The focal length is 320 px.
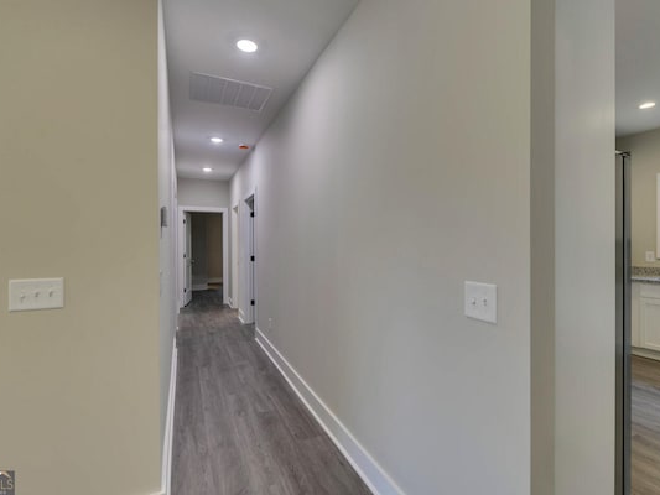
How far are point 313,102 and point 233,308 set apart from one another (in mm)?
5049

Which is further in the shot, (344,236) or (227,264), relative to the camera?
(227,264)

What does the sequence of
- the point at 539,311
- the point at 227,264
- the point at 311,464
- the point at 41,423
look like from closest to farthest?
the point at 539,311 → the point at 41,423 → the point at 311,464 → the point at 227,264

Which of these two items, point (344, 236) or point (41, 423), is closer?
point (41, 423)

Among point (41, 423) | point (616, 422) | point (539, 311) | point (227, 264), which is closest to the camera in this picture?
point (539, 311)

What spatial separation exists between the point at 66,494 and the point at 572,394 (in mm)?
2073

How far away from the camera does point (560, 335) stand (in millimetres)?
1019

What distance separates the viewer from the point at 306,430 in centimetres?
234

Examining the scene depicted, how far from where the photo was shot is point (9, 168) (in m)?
1.36

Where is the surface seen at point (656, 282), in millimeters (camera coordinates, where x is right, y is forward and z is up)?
(3685, 3527, -397)

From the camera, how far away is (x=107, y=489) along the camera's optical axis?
1487mm

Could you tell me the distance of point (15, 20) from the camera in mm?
1355

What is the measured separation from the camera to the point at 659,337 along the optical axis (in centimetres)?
351

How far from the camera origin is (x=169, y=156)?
297 cm

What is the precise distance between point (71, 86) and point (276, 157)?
7.33 feet

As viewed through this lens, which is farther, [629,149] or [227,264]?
[227,264]

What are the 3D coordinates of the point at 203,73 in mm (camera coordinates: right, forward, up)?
(-1045, 2702, 1446)

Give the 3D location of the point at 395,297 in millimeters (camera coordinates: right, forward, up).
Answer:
(330, 1597, -250)

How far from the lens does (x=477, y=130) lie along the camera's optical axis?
44.3 inches

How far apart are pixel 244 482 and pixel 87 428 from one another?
2.84 feet

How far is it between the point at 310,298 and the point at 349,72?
1.69 metres

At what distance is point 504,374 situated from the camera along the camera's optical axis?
1.04m

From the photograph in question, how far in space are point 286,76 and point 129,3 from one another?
4.62 feet
